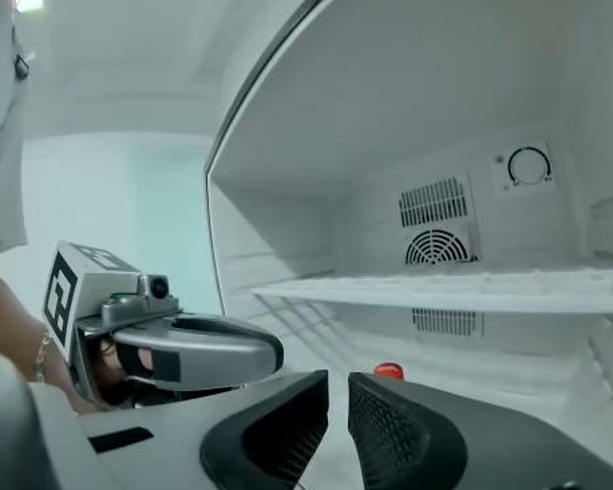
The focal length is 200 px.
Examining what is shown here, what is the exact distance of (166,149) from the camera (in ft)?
5.491

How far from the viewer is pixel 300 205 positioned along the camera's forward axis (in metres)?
0.331

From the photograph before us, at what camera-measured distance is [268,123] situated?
0.175 metres

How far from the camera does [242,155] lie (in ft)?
0.721

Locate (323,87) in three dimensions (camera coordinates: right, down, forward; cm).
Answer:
(0.9, -12.1, 13.7)

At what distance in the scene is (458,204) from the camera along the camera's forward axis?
0.197 m

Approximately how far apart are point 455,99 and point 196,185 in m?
2.060

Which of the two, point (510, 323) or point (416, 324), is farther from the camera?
point (416, 324)

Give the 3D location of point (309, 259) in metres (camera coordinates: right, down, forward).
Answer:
(0.005, 0.023, 0.329)

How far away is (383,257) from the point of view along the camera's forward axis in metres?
0.292

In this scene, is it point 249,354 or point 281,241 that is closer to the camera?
point 249,354

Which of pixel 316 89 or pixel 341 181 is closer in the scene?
pixel 316 89

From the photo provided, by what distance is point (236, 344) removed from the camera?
10.2cm

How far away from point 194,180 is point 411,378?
6.943 feet

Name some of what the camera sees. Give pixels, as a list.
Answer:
- white shelf [485,289]

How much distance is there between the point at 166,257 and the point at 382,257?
1.808 m

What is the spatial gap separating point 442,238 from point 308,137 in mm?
195

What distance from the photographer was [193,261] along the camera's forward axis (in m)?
1.678
